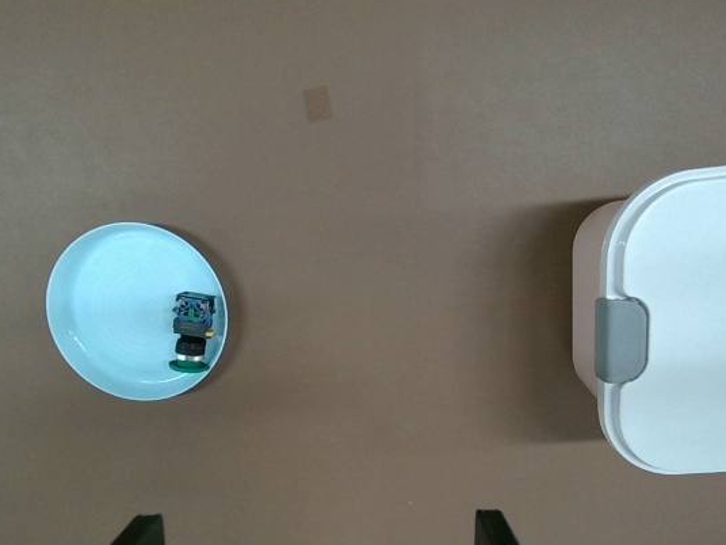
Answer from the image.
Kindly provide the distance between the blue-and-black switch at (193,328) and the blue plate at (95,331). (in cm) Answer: roughly 12 cm
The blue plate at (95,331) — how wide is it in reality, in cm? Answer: roughly 18 cm
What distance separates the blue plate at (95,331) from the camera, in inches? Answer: roughly 22 in
